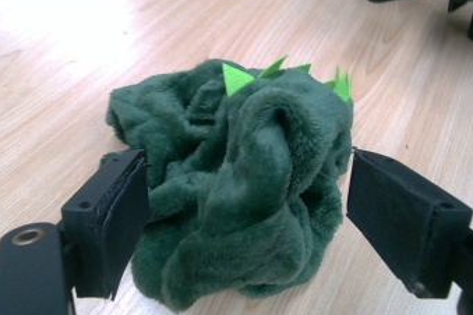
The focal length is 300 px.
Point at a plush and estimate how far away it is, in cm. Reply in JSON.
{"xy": [247, 147], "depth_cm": 11.9}
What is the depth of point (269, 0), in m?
0.319
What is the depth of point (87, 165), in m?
0.219
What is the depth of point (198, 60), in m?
0.273
